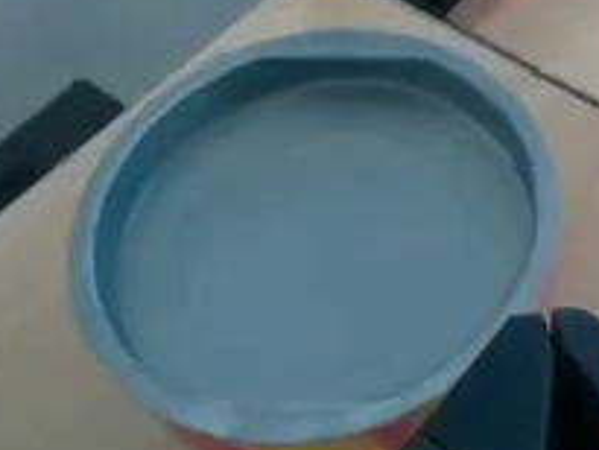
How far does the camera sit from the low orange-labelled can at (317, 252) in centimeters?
13.3
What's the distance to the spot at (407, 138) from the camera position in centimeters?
13.8
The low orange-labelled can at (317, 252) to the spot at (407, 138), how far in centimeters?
2.2
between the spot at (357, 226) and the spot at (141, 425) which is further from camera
spot at (141, 425)
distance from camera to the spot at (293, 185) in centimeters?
13.9
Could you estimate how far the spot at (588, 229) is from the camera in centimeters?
15.7
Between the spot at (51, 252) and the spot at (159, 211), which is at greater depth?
spot at (51, 252)
